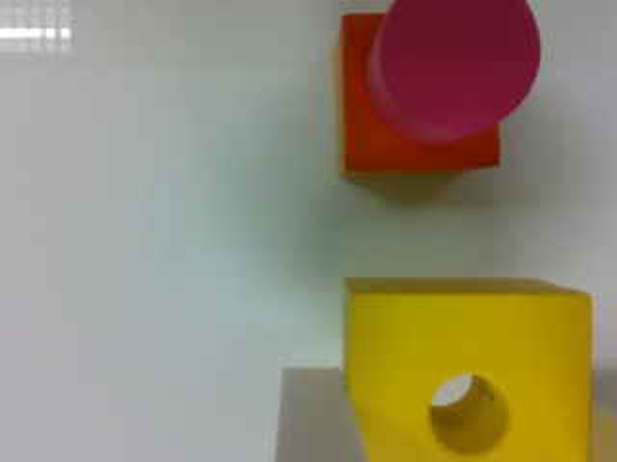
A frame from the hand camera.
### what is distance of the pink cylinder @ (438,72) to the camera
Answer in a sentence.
From where the picture was taken, the pink cylinder @ (438,72) is about 5.0 in away.

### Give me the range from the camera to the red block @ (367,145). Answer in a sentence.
The distance between the lens and the red block @ (367,145) is 6.1 in.

